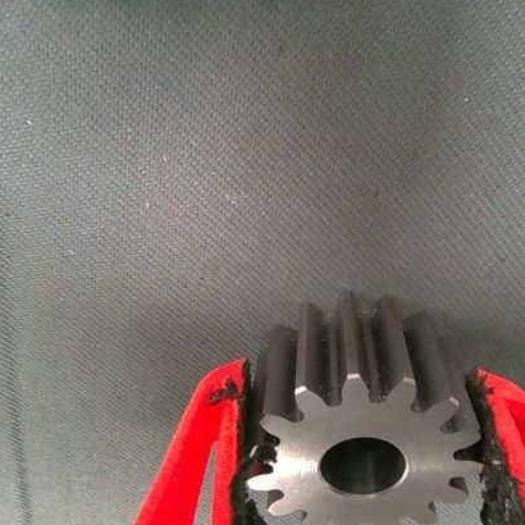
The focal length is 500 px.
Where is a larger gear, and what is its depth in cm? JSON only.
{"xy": [365, 407], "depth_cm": 7.8}
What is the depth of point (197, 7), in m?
0.077
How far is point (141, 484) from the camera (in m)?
0.132
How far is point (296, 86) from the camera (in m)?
0.082
